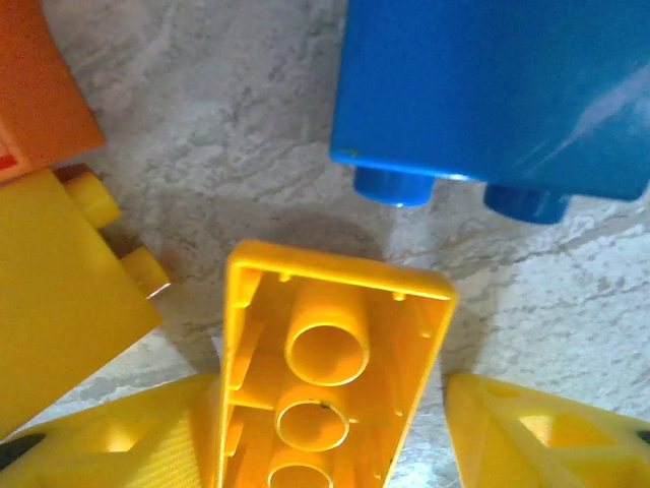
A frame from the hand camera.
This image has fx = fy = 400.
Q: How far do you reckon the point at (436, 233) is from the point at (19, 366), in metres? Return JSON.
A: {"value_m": 0.072}
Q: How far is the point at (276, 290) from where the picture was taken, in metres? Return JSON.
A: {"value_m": 0.076}
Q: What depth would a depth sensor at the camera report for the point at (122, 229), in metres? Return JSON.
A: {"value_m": 0.077}
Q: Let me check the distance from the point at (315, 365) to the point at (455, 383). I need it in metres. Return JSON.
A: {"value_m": 0.036}
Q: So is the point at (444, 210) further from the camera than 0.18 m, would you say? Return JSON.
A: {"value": false}
